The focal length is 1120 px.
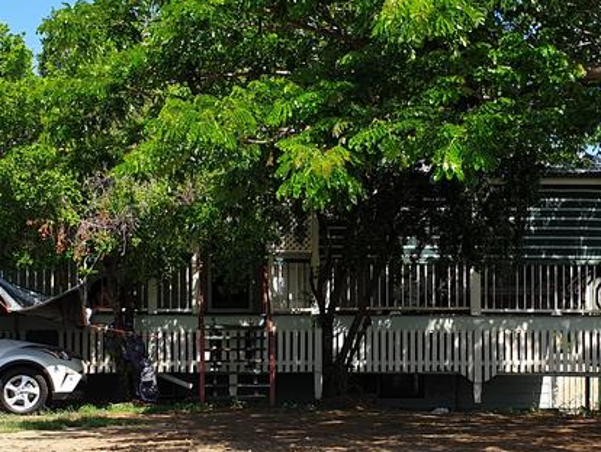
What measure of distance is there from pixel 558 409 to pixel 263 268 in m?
5.16

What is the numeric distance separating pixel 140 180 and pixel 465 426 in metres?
5.11

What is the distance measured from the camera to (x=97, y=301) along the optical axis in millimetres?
16875

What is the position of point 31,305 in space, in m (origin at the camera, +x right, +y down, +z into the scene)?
(-3.65, 1.09, 15.10)

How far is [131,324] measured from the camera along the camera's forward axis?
55.1ft

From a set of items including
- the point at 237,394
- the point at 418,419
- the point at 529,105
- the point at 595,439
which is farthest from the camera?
the point at 237,394

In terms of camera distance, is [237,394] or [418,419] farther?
[237,394]

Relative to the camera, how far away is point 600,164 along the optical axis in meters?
18.3

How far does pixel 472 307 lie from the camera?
56.3 ft

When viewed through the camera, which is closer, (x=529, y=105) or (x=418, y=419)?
(x=529, y=105)

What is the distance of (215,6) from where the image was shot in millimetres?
10542

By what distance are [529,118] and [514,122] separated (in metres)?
0.19

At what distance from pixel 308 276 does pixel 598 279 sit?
14.8 ft

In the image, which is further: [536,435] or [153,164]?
[536,435]

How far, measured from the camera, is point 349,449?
33.3ft

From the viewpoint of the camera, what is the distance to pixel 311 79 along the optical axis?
1056cm

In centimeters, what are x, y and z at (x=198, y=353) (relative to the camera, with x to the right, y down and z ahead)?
(-154, 192, 1669)

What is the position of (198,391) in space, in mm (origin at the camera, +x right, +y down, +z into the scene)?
(-1582, 2558, 17153)

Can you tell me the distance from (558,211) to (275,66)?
28.6 ft

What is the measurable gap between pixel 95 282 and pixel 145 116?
5.19m

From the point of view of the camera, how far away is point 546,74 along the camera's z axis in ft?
31.8

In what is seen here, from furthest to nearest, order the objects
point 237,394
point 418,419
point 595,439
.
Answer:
point 237,394, point 418,419, point 595,439

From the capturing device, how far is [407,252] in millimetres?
17589
